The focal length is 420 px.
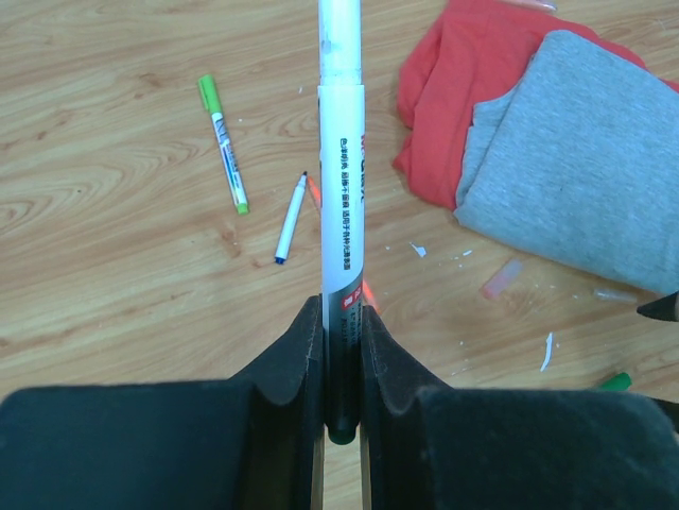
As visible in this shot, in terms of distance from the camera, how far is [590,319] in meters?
0.354

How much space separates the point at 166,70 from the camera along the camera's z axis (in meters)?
0.400

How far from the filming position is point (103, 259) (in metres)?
0.363

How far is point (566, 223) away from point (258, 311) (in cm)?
26.7

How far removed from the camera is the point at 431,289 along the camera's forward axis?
0.359 m

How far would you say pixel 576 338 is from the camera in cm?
35.1

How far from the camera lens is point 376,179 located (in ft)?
1.243

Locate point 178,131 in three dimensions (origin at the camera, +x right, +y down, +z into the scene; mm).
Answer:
(-157, -120, 387)

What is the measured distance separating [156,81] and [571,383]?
46.6 cm

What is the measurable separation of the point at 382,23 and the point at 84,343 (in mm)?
406

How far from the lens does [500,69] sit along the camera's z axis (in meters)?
0.372

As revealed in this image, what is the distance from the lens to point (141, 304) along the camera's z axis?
356 millimetres

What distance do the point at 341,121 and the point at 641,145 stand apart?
1.203ft

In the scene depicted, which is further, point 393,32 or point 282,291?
point 393,32

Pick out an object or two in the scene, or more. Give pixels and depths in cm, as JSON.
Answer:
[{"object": "white pen", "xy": [342, 181], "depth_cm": 9.2}, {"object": "green pen", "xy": [225, 143], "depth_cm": 37.6}, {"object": "blue-tipped pen", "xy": [290, 218], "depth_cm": 36.4}]

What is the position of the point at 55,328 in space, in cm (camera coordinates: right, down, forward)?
(-24.9, 6.0, 35.1)

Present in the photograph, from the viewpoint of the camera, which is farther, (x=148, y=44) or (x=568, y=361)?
(x=148, y=44)

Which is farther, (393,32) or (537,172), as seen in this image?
(393,32)
